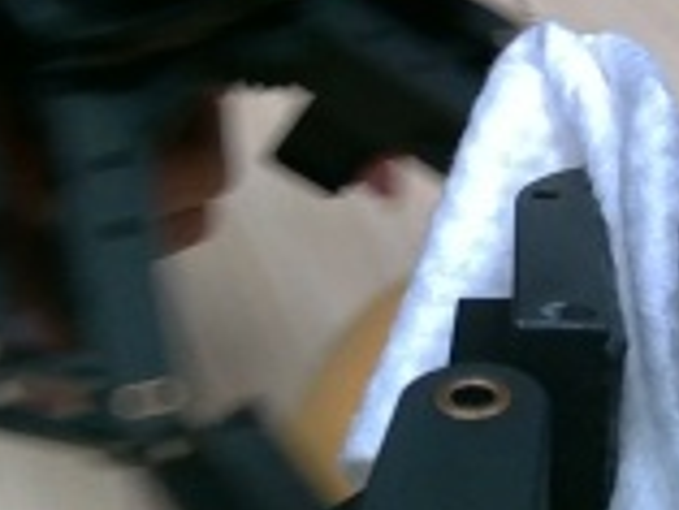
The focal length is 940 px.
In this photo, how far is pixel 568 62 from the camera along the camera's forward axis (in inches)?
4.90

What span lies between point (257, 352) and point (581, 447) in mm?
204

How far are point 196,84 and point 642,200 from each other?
8.6 cm

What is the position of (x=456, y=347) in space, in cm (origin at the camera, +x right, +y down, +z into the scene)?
(1.1, 0.8, 8.4)

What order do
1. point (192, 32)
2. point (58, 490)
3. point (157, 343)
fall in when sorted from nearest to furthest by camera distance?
point (157, 343), point (192, 32), point (58, 490)

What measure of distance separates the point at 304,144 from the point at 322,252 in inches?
4.26

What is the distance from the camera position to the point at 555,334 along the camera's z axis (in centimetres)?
7.3

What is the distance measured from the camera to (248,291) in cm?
29.0

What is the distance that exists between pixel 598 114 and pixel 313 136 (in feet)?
0.288

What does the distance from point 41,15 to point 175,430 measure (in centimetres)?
6.0

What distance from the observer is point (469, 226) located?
109 mm

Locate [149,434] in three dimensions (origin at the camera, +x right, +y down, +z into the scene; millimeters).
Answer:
(-23, 22, 127)

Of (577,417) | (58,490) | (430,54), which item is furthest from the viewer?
(58,490)

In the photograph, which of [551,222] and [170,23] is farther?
[170,23]

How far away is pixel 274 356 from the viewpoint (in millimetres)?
273

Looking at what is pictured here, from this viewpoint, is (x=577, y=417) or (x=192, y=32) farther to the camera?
(x=192, y=32)

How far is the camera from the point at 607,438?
0.074 metres

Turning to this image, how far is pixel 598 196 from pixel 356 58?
2.98 inches

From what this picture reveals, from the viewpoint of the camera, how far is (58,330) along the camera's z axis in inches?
5.49

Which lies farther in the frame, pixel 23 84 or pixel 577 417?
pixel 23 84

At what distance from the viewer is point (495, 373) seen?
0.233 ft

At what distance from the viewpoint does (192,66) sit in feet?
0.511

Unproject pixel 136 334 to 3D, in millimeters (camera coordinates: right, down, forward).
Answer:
(-25, 10, 129)
